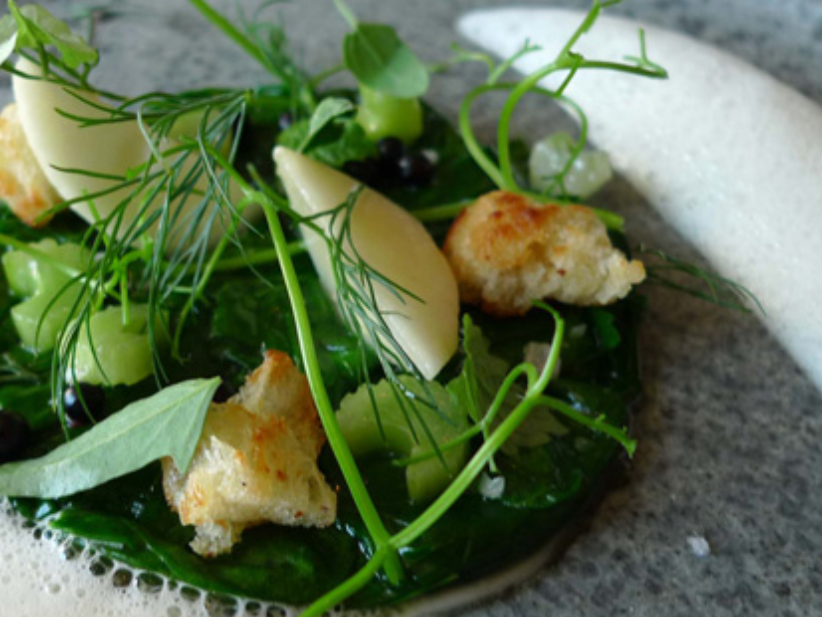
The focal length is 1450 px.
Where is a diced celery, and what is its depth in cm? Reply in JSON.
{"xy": [409, 430], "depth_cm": 17.3}
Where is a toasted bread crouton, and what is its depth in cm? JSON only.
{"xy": [253, 462], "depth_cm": 16.2}
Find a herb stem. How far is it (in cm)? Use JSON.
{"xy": [323, 403], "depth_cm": 16.4}
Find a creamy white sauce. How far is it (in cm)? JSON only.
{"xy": [783, 227], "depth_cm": 20.3}
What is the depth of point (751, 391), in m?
0.190
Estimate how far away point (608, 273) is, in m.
0.183
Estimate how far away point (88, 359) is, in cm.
18.0
